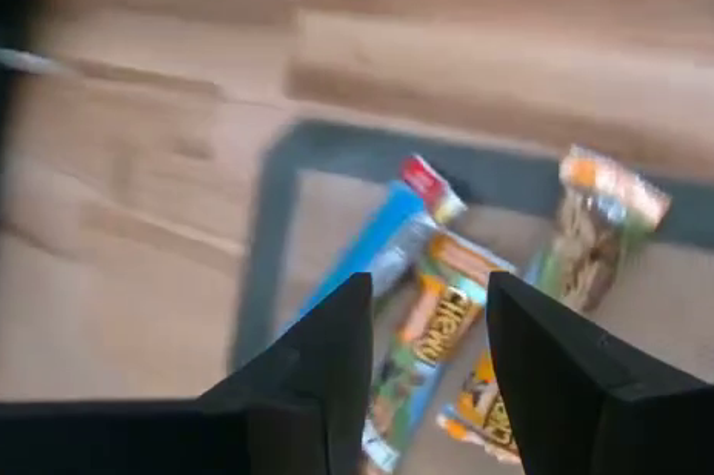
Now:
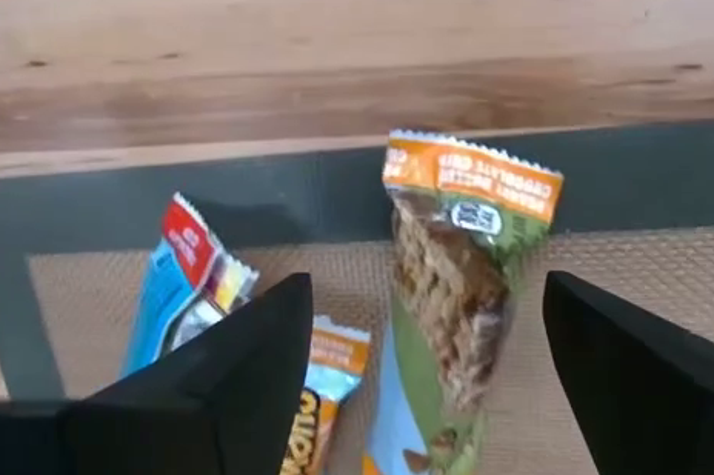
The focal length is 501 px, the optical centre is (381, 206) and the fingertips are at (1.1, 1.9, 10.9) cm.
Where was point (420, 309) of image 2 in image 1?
[564, 248]
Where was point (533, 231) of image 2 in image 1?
[644, 225]
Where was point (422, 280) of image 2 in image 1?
[570, 231]
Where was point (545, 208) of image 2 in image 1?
[655, 214]
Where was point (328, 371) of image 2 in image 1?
[477, 286]
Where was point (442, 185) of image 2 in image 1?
[596, 185]
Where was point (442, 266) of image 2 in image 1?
[584, 226]
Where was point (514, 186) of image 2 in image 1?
[639, 197]
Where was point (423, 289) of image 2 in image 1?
[569, 236]
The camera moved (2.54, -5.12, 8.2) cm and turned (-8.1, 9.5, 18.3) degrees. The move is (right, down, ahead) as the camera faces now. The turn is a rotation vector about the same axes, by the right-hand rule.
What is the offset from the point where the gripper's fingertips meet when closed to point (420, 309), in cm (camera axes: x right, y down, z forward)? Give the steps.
In image 1: (564, 248)
Lens distortion: small
Without the rotation = (564, 248) rotated by (8.1, -9.5, -18.3) degrees = (469, 133)
Parallax in y = 133 - 309 = -176 px
Pixels from centre = 133 - 206 = -73 px
Depth = (focal length × move down - pixels from centre × move ahead) / parallax = (501 × (-5.12) - (-73) × 8.2) / (-176) = (-2565.12 - (-598.6)) / (-176) = -1966.52 / (-176) = 11.2 cm
Right of the camera = (x - centre x) × depth / focal length = (420 - 381) × 11.2 / 501 = 0.9 cm
Down from the camera = (y - centre y) × depth / focal length = (309 - 206) × 11.2 / 501 = 2.3 cm
From the fingertips = (right, down, depth) - fingertips = (0.9, 2.3, 11.2) - (1.1, 1.9, 10.9) = (-0.2, 0.4, 0.3) cm
Between the fingers? yes
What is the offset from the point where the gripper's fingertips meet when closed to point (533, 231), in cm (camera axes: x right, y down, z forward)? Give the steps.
In image 1: (644, 225)
Lens distortion: small
Without the rotation = (644, 225) rotated by (8.1, -9.5, -18.3) degrees = (532, 89)
Parallax in y = 89 - 231 = -142 px
Pixels from centre = 89 - 206 = -117 px
Depth = (focal length × move down - pixels from centre × move ahead) / parallax = (501 × (-5.12) - (-117) × 8.2) / (-142) = (-2565.12 - (-959.4)) / (-142) = -1605.72 / (-142) = 11.3 cm
Right of the camera = (x - centre x) × depth / focal length = (533 - 381) × 11.3 / 501 = 3.4 cm
Down from the camera = (y - centre y) × depth / focal length = (231 - 206) × 11.3 / 501 = 0.6 cm
From the fingertips = (right, down, depth) - fingertips = (3.4, 0.6, 11.3) - (1.1, 1.9, 10.9) = (2.3, -1.3, 0.4) cm
Between the fingers? maybe
